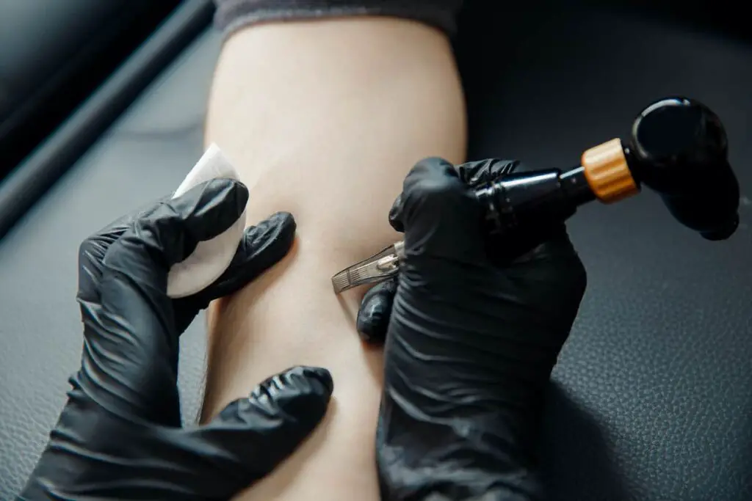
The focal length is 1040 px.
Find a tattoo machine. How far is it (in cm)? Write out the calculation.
Location: (608, 178)
Endpoints: (332, 280), (725, 151)
Span in the image = √((725 − 332)² + (280 − 151)²) = 414 px
True span ≈ 16.0 cm
Depth = focal length × true span ÷ span in the image = 1040 × 16.0 ÷ 414 = 40.2 cm
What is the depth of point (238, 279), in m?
0.52
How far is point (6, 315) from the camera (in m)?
0.58
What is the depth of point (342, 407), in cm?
47.9
